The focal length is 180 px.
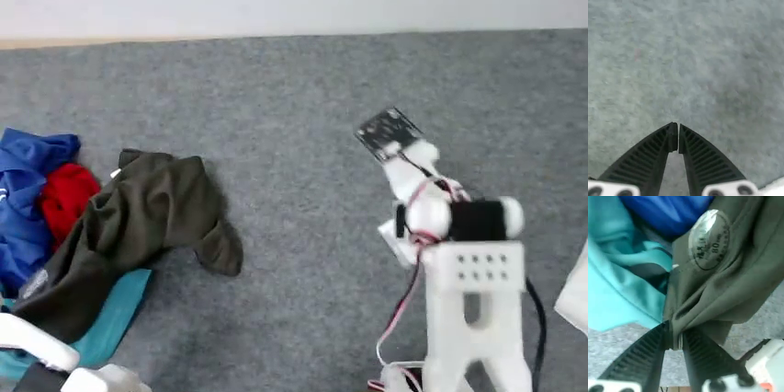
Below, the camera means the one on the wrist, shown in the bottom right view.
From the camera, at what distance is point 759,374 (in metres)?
0.236

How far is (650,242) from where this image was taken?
5.96 inches

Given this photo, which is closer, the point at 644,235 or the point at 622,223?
the point at 622,223

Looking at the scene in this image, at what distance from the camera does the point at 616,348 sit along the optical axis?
0.222 metres

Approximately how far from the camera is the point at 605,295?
11.0 cm

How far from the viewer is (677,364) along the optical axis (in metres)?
0.236

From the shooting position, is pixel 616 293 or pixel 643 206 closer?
pixel 616 293

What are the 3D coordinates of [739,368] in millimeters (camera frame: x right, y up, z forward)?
(24, -34, 84)

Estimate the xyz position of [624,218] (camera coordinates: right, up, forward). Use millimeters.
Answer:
(-44, 53, 131)

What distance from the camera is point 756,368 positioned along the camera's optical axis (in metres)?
0.232

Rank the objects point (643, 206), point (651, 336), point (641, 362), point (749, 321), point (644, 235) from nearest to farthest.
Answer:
point (641, 362), point (651, 336), point (643, 206), point (644, 235), point (749, 321)

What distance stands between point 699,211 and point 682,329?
0.260ft

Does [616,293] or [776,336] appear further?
[776,336]

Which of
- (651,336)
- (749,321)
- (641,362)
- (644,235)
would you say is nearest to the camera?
(641,362)

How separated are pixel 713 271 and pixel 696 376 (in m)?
0.078

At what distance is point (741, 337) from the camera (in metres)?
0.219

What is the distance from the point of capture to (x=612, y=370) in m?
0.083

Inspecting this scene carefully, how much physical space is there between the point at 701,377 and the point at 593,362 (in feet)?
0.639

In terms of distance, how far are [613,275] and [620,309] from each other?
0.026 meters

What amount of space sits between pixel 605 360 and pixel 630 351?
0.515 ft

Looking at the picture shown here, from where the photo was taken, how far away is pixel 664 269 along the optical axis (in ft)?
0.447

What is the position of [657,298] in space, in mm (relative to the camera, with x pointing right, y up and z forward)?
(-19, -3, 124)

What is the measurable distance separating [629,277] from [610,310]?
26 mm
